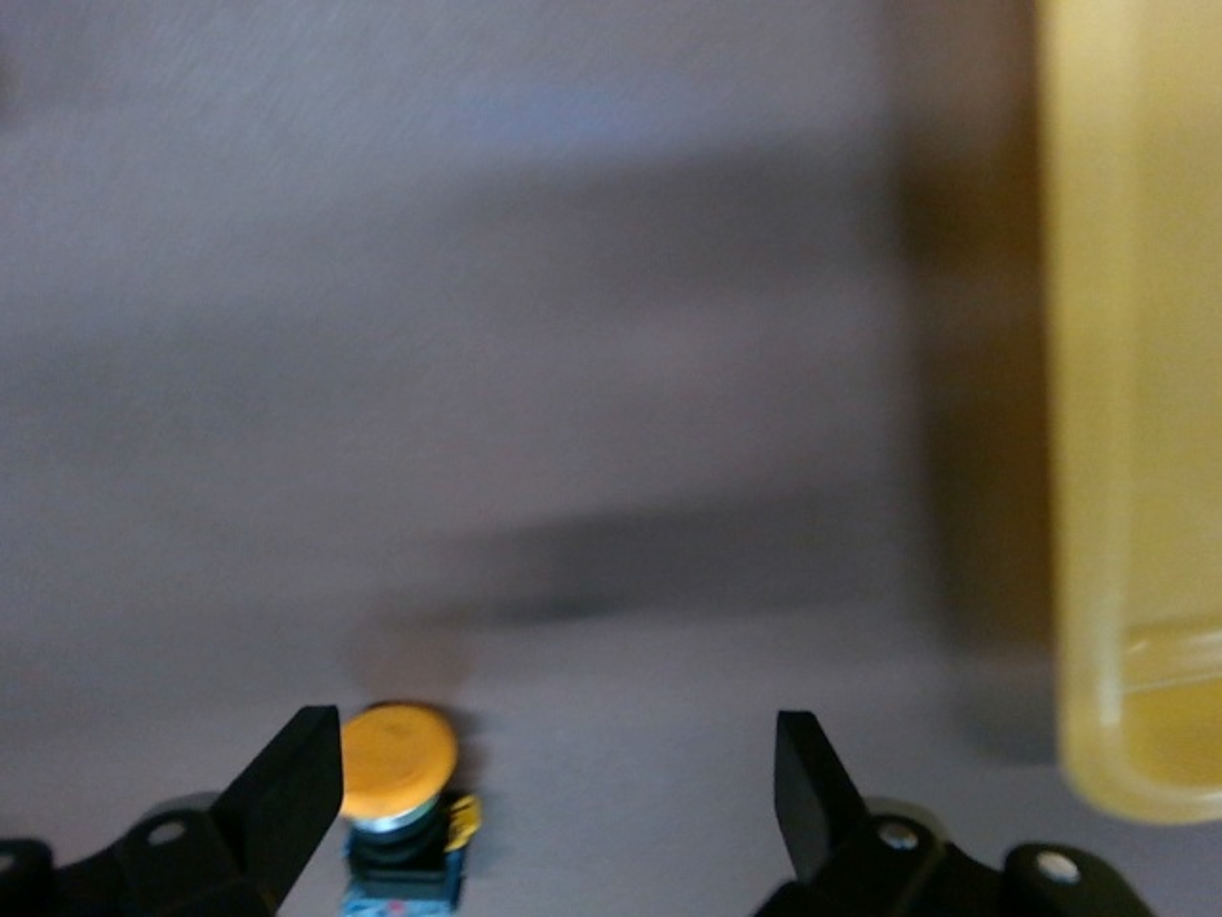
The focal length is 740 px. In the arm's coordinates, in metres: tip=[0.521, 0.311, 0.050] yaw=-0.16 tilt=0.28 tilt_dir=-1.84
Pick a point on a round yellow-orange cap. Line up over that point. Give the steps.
Round yellow-orange cap: pixel (401, 746)
Going straight down, the gripper lands at: (582, 597)
Error right in the picture ≈ -0.053 m
Error up in the picture ≈ -0.043 m
Picture right, in the arm's axes = (cos(yaw), sin(yaw)) = (cos(-0.16), sin(-0.16)) = (0.987, -0.159)
Picture up, in the arm's axes = (-sin(yaw), cos(yaw)) = (0.159, 0.987)
Move = error right · picture right + error up · picture up = -0.053 · (0.987, -0.159) + (-0.043) · (0.159, 0.987) = (-0.059, -0.034) m
Goal = tip + move = (0.521, 0.311) + (-0.059, -0.034) = (0.462, 0.277) m
Distance to move = √((-0.059)² + (-0.034)²) = 0.068 m
Lined up before the move (within 0.02 m)? 0.068 ≥ 0.02, so no
